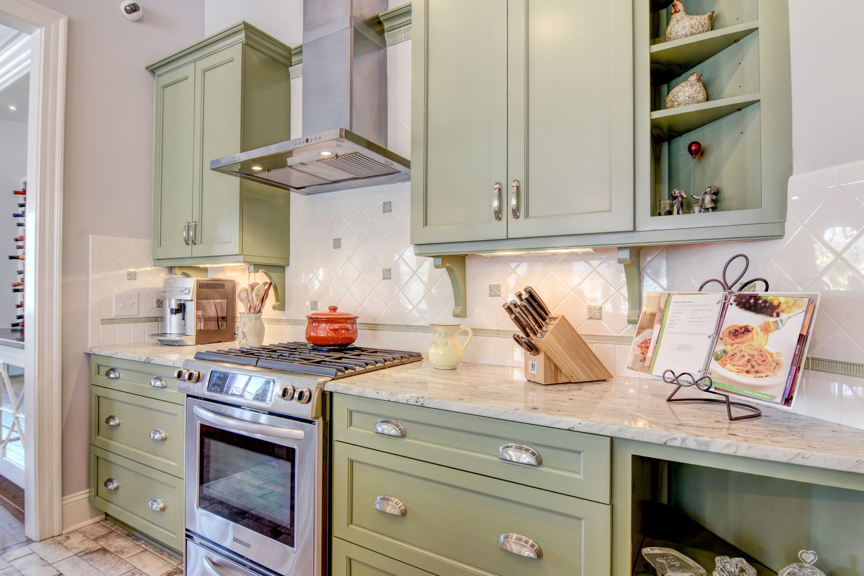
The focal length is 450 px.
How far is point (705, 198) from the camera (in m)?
1.355
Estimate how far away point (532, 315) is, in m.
1.560
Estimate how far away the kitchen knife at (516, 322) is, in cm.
157.4
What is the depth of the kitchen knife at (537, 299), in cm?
158.4
